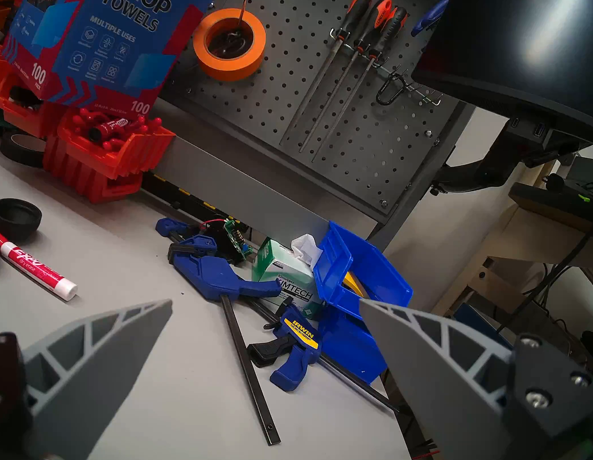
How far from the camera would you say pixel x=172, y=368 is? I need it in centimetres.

24.6 centimetres

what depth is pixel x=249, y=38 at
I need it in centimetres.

41.7 centimetres

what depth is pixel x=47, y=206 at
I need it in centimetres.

33.1 centimetres

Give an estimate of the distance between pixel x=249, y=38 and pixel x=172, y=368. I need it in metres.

0.480 metres

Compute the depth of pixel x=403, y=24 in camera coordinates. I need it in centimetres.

44.1 centimetres

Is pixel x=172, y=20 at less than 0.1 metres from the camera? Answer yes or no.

no

